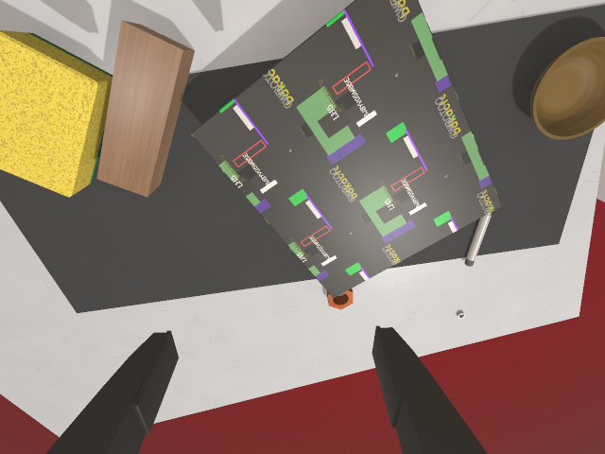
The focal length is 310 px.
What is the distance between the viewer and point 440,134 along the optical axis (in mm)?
270

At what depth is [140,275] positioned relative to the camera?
0.385 metres

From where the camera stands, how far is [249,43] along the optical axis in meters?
0.273

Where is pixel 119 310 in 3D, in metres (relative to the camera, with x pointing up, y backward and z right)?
(-0.112, -0.414, -0.244)

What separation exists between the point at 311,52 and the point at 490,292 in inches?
15.25

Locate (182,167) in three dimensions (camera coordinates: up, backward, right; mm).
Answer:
(61, -322, -124)

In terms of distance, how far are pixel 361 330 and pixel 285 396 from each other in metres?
1.579

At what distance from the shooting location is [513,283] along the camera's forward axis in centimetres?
42.1

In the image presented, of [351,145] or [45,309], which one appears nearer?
[351,145]

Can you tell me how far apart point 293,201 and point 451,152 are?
149mm

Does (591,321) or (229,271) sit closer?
(229,271)

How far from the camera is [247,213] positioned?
1.148 feet

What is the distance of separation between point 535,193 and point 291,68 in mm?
309

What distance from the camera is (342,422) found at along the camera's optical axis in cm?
193.7

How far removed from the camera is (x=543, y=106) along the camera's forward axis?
304mm

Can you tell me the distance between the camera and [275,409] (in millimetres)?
1839

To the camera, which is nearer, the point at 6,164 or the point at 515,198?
the point at 6,164
